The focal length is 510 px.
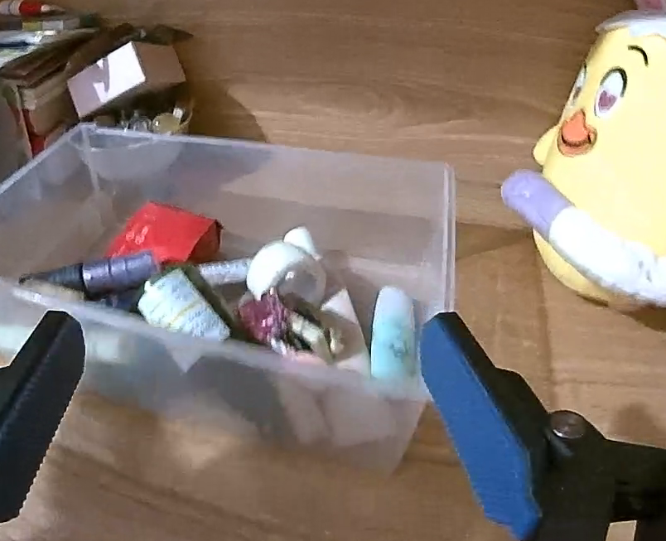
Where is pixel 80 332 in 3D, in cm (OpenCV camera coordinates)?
(-5.8, 1.6, 10.8)

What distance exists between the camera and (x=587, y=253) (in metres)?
0.240

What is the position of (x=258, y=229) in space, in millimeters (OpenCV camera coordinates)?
(-51, -28, 347)

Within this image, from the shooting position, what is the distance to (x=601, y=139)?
0.247 meters

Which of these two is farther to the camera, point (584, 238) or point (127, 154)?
point (127, 154)

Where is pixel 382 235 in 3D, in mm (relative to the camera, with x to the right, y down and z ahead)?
(32, -22, 329)

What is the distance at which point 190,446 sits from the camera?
232 millimetres

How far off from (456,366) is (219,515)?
0.153m

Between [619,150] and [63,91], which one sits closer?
[619,150]

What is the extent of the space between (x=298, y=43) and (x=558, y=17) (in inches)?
8.09

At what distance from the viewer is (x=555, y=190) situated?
266mm

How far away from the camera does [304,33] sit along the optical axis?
0.368 metres

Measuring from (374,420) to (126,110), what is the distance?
0.315 metres

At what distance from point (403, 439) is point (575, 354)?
137 millimetres

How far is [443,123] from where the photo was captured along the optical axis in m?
0.392

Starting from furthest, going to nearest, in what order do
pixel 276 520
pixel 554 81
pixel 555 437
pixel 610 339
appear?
pixel 554 81 → pixel 610 339 → pixel 276 520 → pixel 555 437

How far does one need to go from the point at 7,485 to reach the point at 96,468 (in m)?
0.170

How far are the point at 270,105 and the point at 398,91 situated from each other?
10.9 cm

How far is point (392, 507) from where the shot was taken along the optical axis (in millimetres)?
213

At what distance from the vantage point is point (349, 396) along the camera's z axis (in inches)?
7.46

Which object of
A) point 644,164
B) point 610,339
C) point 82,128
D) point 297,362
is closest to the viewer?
point 297,362

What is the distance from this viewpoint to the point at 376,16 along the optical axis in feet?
1.144
